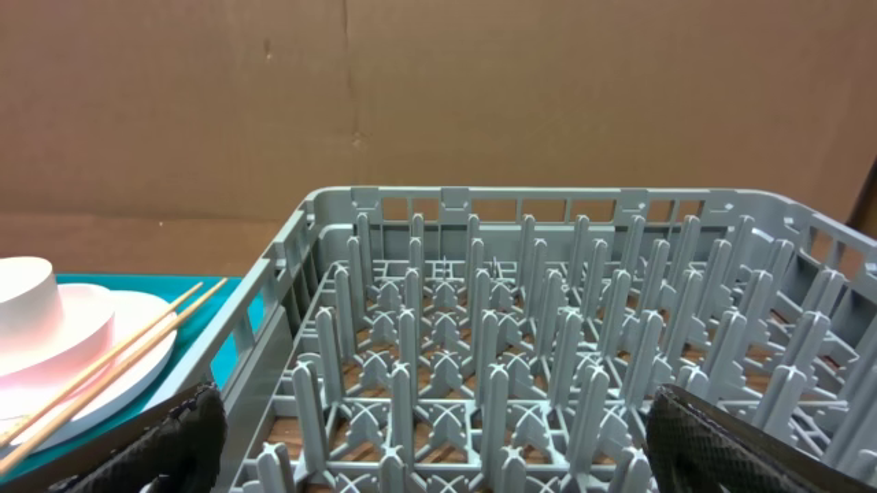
1. How far are the gripper fingertips from the dish rack located at (430, 329)?
about 29.9 cm
2. How far is it from the fingertips to the round pale pink plate located at (139, 307)?
about 40.2 cm
